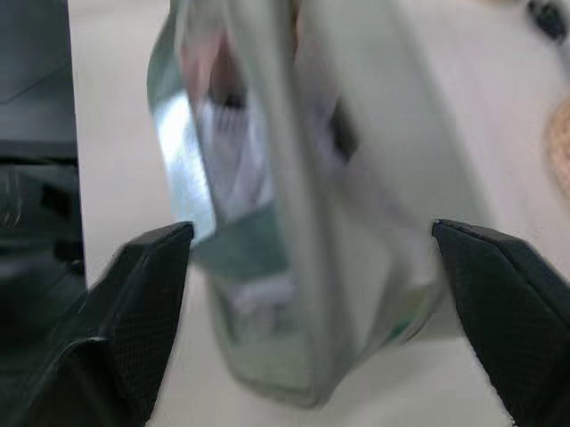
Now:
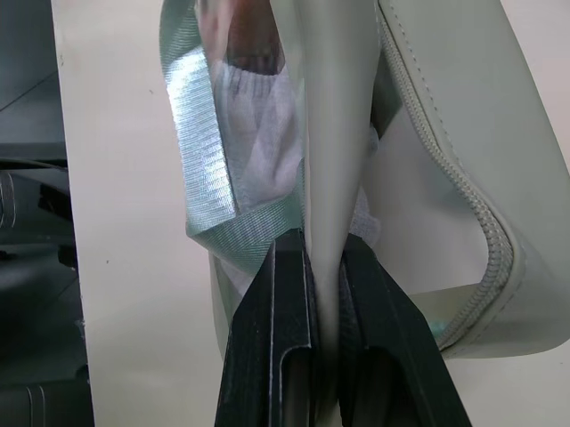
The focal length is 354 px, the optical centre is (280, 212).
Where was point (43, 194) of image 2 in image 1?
[45, 192]
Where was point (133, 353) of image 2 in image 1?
hidden
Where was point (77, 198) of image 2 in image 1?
[85, 201]
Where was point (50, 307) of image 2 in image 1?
[39, 301]
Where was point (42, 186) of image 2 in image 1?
[44, 184]
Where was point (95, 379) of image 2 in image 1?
hidden
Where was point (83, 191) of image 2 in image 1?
[90, 195]
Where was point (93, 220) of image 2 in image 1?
[98, 220]
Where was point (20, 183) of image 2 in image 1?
[24, 181]
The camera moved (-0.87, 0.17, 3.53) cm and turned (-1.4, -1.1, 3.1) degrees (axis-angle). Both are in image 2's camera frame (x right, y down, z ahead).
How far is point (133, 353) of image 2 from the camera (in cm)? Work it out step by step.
Same point in image 1: hidden, so can't triangulate
Depth by eye ≈ 19.3 cm
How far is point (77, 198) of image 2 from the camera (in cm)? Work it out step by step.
Same point in image 1: (85, 201)
Lens distortion: small
Corrected for the turn = (85, 201) rotated by (1.4, 1.1, -3.1) degrees = (93, 203)
Disparity in x = 93 - 77 = 16 px
Pixels from centre = 93 - 280 = -187 px
Depth = (focal length * move right - pixels from centre * move ahead) / disparity = (354 * (-0.87) - (-187) * 3.53) / 16 = (-307.98 - (-660.11)) / 16 = 352.13 / 16 = 22.0 cm
